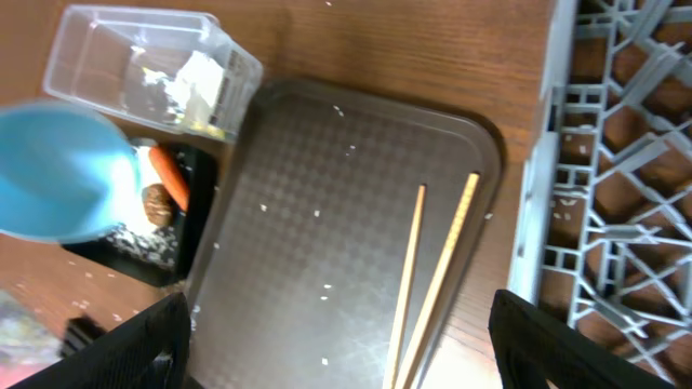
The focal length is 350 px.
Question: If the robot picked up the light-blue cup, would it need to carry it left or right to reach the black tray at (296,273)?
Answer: Right

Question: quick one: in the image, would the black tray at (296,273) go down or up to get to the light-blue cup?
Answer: Up

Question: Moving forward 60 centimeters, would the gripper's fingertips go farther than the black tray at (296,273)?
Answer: Yes

